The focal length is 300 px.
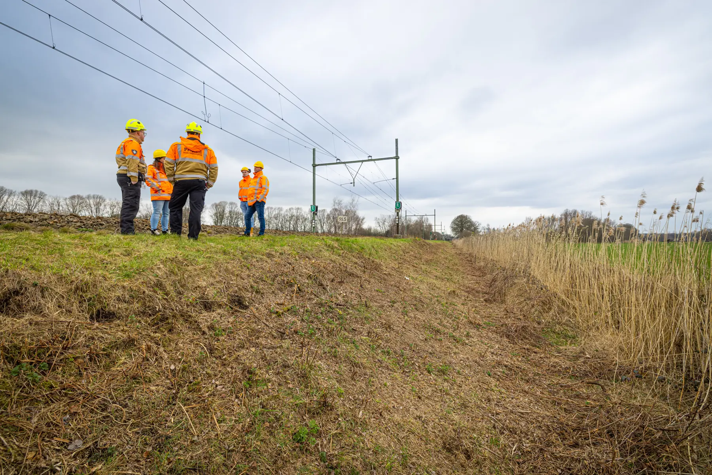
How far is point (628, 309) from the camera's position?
14.6 ft

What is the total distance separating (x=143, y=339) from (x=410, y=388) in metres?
2.47

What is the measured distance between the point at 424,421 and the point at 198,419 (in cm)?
186

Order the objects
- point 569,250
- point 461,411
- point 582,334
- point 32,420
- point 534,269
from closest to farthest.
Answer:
1. point 32,420
2. point 461,411
3. point 582,334
4. point 569,250
5. point 534,269

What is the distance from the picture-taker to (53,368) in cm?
183

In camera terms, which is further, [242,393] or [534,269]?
[534,269]

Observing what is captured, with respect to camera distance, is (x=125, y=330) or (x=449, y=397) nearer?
(x=125, y=330)

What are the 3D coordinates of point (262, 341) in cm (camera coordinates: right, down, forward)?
(-88, 98, 283)

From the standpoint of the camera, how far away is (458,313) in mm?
5824

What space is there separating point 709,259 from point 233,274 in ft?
18.5

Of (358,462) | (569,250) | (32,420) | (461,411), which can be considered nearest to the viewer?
(32,420)

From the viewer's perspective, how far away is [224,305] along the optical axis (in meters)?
3.07

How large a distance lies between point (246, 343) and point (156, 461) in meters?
1.09

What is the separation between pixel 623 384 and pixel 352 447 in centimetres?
336

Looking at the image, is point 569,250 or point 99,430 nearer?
point 99,430

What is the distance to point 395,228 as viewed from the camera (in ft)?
75.7

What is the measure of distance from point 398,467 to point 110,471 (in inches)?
70.7

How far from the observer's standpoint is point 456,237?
6819 centimetres

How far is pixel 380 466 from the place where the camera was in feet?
7.18

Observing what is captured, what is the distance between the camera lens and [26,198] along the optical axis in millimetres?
13508

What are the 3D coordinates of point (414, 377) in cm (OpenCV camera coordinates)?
(65, 155, 333)

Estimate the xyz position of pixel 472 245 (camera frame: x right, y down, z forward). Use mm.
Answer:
(10121, 655, 26078)

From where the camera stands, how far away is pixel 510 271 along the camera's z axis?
30.6 ft
